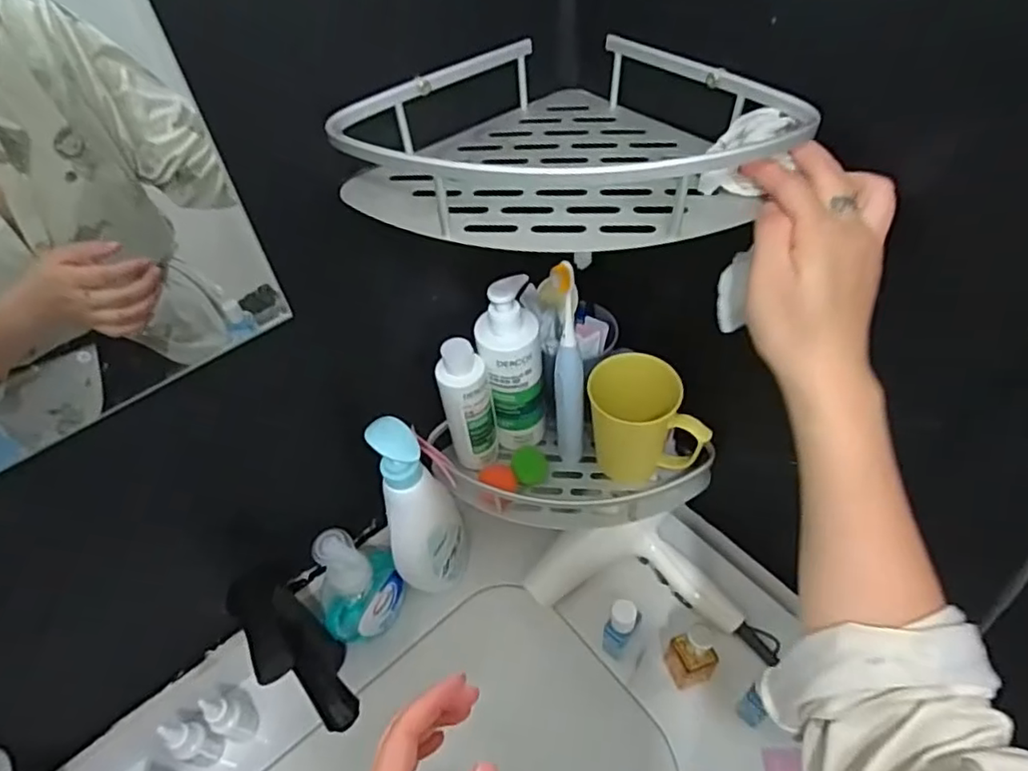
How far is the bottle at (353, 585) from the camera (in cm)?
60.5
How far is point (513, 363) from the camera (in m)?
0.567
